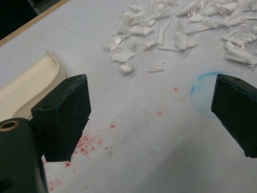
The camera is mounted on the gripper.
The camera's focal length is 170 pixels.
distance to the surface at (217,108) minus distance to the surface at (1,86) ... -0.17 m
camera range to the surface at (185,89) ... 0.16 m
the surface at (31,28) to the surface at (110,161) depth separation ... 0.23 m
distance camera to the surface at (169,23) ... 0.23 m
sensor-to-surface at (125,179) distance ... 0.13 m
